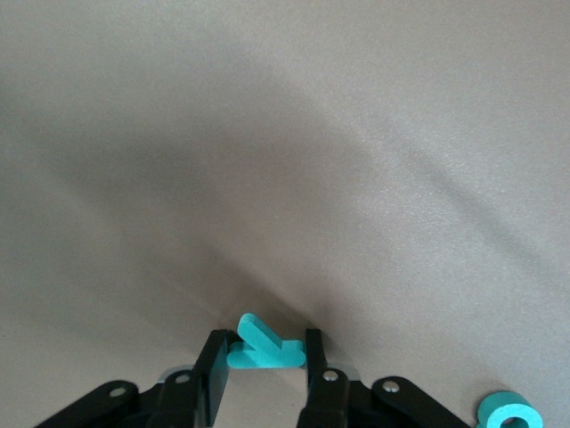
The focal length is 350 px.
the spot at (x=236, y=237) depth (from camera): 148 mm.
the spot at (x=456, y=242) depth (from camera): 144 mm.
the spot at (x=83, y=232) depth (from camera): 152 mm.
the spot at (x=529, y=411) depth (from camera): 148 mm.
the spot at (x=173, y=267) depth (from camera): 152 mm.
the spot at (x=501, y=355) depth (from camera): 151 mm.
